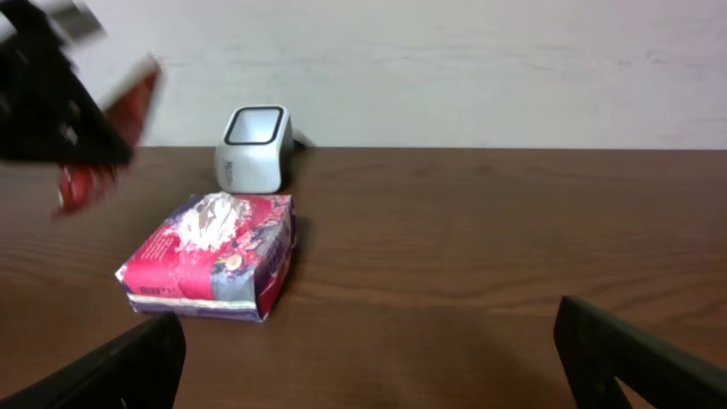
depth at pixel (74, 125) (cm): 27.4
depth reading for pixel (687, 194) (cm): 45.3
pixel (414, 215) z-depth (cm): 43.9
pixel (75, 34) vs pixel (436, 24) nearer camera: pixel (75, 34)
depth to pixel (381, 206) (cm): 46.0
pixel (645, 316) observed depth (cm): 29.7
